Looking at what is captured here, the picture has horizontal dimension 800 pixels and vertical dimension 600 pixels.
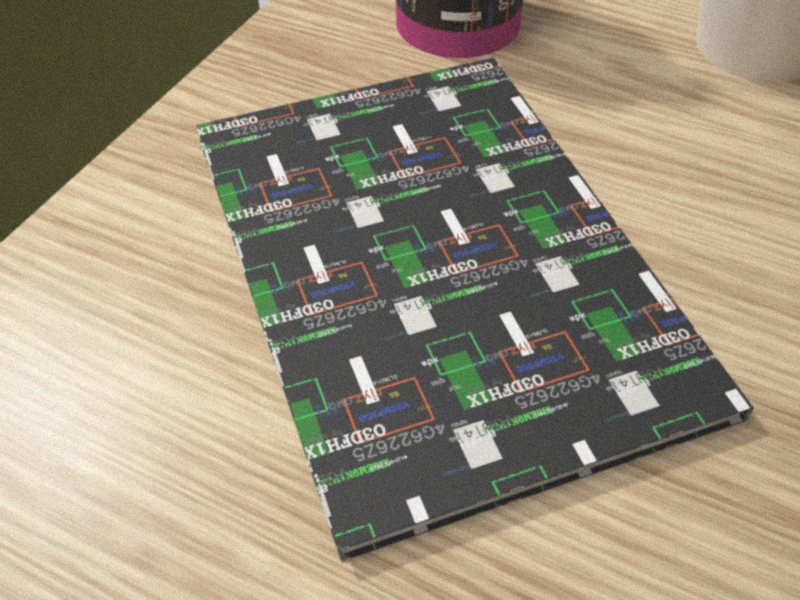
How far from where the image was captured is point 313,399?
11.75 inches

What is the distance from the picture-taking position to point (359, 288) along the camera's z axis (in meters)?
0.330

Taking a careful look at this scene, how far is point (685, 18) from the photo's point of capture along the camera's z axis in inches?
18.19

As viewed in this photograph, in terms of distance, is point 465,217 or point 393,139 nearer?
point 465,217

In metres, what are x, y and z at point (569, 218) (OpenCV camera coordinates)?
(0.068, -0.033, 0.353)

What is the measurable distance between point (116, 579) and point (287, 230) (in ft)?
0.480

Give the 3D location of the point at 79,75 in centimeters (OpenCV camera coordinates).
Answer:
(-27.8, -19.5, 75.9)

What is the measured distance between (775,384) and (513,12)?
0.226m

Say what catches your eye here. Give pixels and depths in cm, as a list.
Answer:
- book (451, 303): 32.5 cm

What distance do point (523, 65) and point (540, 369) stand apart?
0.193 m

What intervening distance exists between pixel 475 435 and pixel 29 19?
57.5 centimetres

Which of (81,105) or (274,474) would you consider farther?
(81,105)

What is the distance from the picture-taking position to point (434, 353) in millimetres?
310

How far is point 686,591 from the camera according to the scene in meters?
0.264

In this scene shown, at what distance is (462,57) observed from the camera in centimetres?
44.0

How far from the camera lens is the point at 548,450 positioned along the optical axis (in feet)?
0.935

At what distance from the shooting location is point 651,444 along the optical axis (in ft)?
0.963
